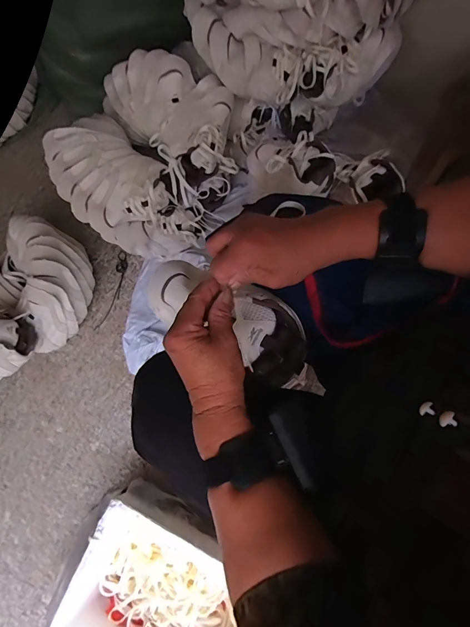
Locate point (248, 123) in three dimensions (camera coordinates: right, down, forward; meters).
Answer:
(0.035, -0.484, 0.884)

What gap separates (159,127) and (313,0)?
1.250 feet

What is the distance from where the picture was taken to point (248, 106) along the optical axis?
0.856 m

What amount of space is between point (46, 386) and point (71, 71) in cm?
84.6

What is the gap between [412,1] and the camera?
2.272 feet

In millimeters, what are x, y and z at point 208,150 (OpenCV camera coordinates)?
(-61, -367, 779)

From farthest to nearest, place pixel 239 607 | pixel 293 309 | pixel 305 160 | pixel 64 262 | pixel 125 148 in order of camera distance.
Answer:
pixel 64 262, pixel 125 148, pixel 305 160, pixel 293 309, pixel 239 607

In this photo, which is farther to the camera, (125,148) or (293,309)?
(125,148)

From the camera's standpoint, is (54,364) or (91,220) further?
(54,364)

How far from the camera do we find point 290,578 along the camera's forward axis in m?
0.231

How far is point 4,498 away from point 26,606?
0.232 meters

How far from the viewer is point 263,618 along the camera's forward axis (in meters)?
0.227

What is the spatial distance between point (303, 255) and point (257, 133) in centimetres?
75.0

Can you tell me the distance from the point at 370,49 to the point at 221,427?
848mm

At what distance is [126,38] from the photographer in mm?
833

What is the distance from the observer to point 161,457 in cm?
45.5

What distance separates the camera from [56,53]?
88.8cm

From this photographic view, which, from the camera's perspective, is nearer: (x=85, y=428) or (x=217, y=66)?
(x=217, y=66)

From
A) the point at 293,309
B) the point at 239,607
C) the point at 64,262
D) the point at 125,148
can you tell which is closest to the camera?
the point at 239,607

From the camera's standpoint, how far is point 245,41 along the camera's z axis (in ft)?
2.241

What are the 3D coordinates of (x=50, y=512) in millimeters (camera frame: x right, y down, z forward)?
(-436, 470, 818)

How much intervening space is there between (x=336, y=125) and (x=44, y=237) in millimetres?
817

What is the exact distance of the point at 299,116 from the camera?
86.1cm
